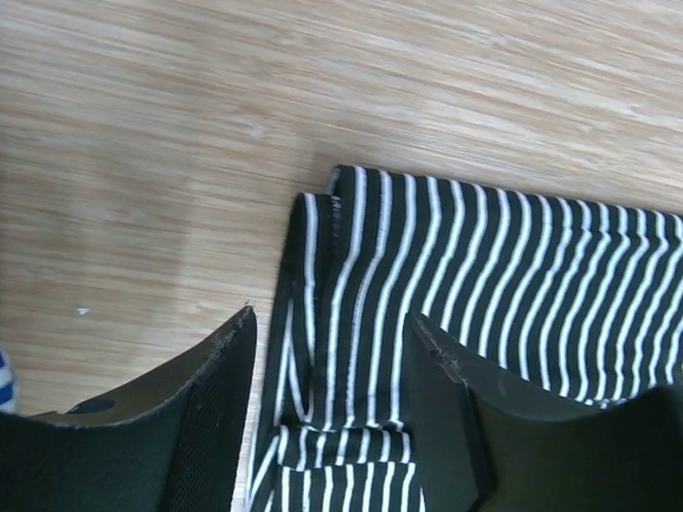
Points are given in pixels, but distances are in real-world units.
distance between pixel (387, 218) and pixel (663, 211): 5.2 inches.
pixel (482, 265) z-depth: 7.7 inches.
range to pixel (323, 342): 7.4 inches.
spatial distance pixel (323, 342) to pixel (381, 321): 1.0 inches.
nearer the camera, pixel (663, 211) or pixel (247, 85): Pixel (247, 85).
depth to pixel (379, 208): 6.8 inches.
